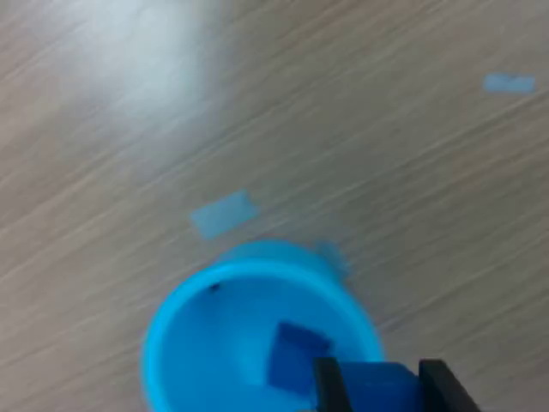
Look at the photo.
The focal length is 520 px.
sensor-to-pixel [174, 234] distance: 11.2 inches
range to pixel [374, 302]: 11.2 inches
camera depth of pixel [202, 187]: 11.0 inches
camera depth of pixel [60, 57]: 10.7 inches
sensor-to-pixel [268, 390] distance: 11.1 inches
d(pixel [202, 187], pixel [60, 57]): 3.8 inches
